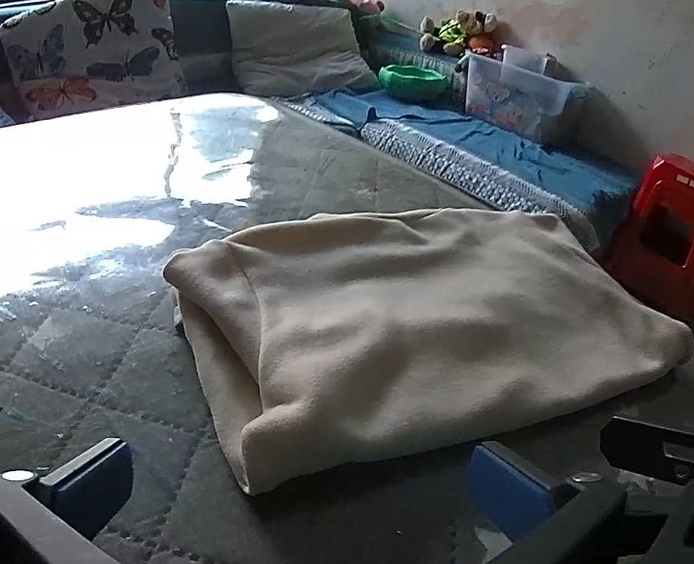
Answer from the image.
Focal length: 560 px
For my depth test, please say which of the spot at pixel (105, 13) and the spot at pixel (554, 134) is the farther object.
Answer:
the spot at pixel (554, 134)
How much is the distance from the spot at pixel (307, 43) to the spot at pixel (68, 102) in m?
Answer:
1.00 m
Which sits closer to the camera, the spot at pixel (618, 103) or the spot at pixel (68, 102), in this frame?
Answer:
the spot at pixel (68, 102)
Is the spot at pixel (403, 31) nearer to the point the photo was taken from than the spot at pixel (221, 393)?
Answer:
nope
Estimate how far the spot at pixel (105, 13) lies from the spot at pixel (554, 134) in the physical scene. Measure in m.
Answer:
1.61 m
